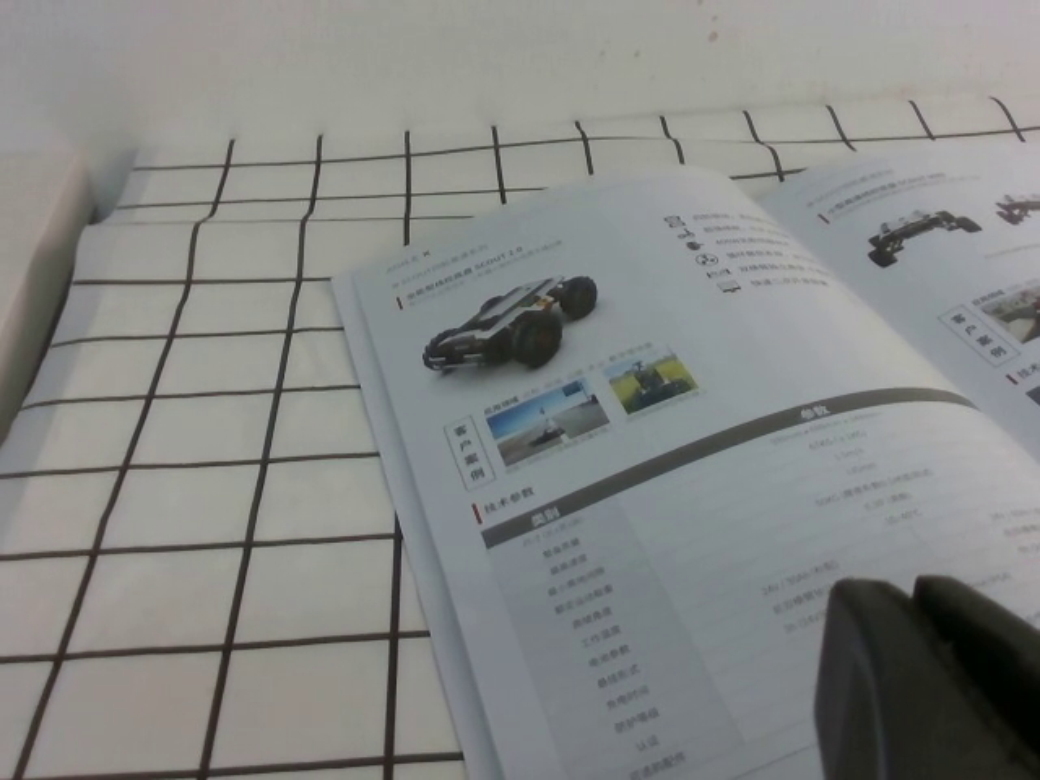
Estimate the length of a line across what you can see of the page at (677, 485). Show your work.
Physical size ≈ 19.2 cm
Edges: (443, 568), (953, 388)
Size in pixels = √((953 - 443)² + (568 - 388)²) = 541 px
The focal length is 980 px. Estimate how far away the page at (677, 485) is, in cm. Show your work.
Distance = focal length · physical size / size in pixels = 980 · 19.2 / 541 = 34.8 cm
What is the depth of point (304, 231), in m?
0.488
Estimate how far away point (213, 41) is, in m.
0.532
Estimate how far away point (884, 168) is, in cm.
49.5
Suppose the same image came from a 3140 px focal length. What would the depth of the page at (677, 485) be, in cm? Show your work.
Distance = focal length · physical size / size in pixels = 3140 · 19.2 / 541 = 111.4 cm
